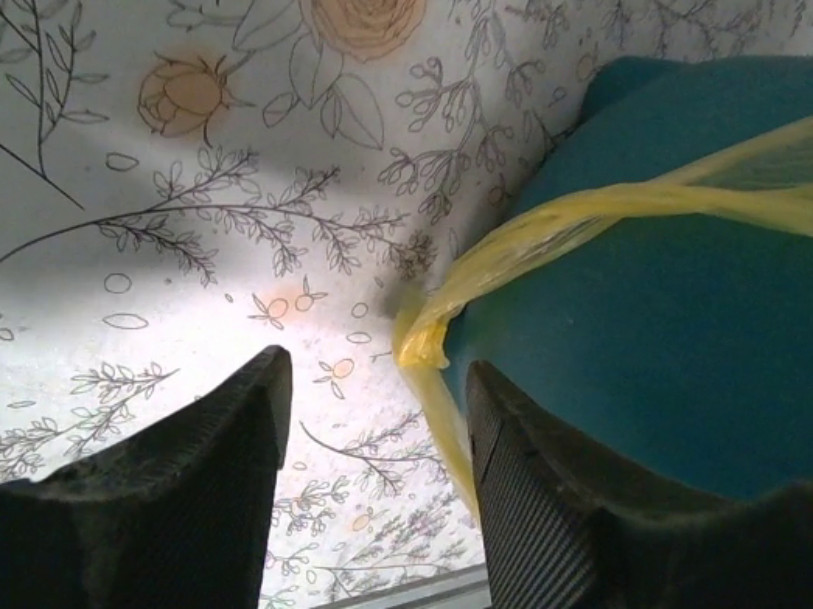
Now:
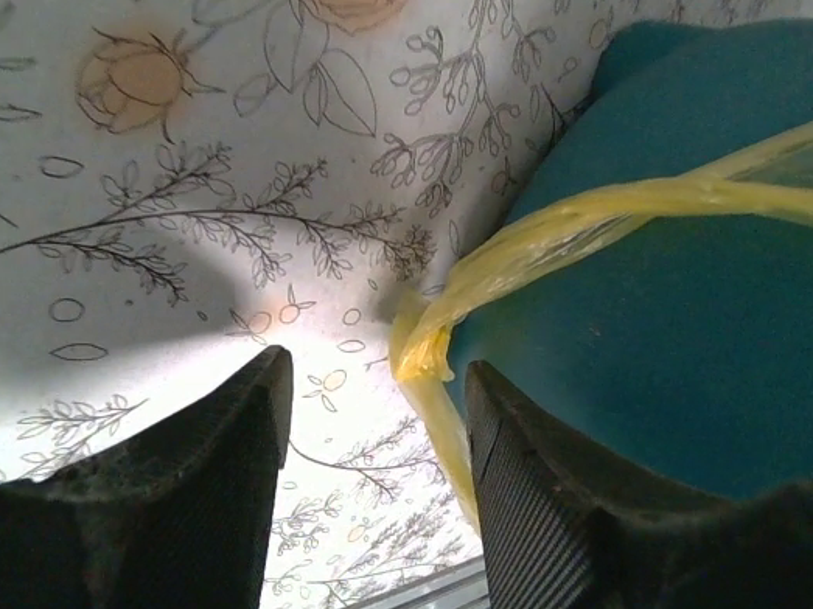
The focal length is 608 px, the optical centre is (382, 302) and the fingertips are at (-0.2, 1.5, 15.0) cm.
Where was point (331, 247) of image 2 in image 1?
[342, 245]
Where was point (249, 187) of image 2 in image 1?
[273, 187]
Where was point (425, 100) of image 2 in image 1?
[426, 119]
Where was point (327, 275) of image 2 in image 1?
[338, 270]
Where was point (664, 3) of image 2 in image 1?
[647, 42]
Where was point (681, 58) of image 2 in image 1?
[657, 88]
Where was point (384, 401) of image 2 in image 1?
[389, 394]
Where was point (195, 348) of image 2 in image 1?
[221, 326]
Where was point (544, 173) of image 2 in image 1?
[533, 186]
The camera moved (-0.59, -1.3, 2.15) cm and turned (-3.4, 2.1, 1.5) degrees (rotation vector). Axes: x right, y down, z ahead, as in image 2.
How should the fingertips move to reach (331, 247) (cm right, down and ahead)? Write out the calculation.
Match in image 1: (342, 245)
Lens distortion: small
Corrected for the turn = (342, 245) rotated by (3.4, -2.1, -1.5) degrees = (317, 209)
Disparity in y = 209 − 247 = -38 px
Pixels from centre = 209 − 302 = -93 px
Depth = (focal length × move down − pixels from centre × move ahead) ÷ disparity = (608 × (-1.3) − (-93) × 2.15) ÷ (-38) = (-790.4 − (-199.95)) ÷ (-38) = -590.45 ÷ (-38) = 15.5 cm
Right of the camera = (x − centre x) × depth ÷ focal length = (331 − 382) × 15.5 ÷ 608 = -1.3 cm
Down from the camera = (y − centre y) × depth ÷ focal length = (247 − 302) × 15.5 ÷ 608 = -1.4 cm
Offset = (right, down, depth) − fingertips = (-1.3, -1.4, 15.5) − (-0.2, 1.5, 15.0) = (-1.1, -2.9, 0.5) cm
Between the fingers? no
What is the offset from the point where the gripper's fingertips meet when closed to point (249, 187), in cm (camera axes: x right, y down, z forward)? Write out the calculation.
Match in image 1: (273, 187)
Lens distortion: small
Corrected for the turn = (273, 187) rotated by (3.4, -2.1, -1.5) degrees = (245, 151)
Disparity in y = 151 − 187 = -36 px
Pixels from centre = 151 − 302 = -151 px
Depth = (focal length × move down − pixels from centre × move ahead) ÷ disparity = (608 × (-1.3) − (-151) × 2.15) ÷ (-36) = (-790.4 − (-324.65)) ÷ (-36) = -465.75 ÷ (-36) = 12.9 cm
Right of the camera = (x − centre x) × depth ÷ focal length = (249 − 382) × 12.9 ÷ 608 = -2.8 cm
Down from the camera = (y − centre y) × depth ÷ focal length = (187 − 302) × 12.9 ÷ 608 = -2.4 cm
Offset = (right, down, depth) − fingertips = (-2.8, -2.4, 12.9) − (-0.2, 1.5, 15.0) = (-2.6, -3.9, -2.1) cm
Between the fingers? no
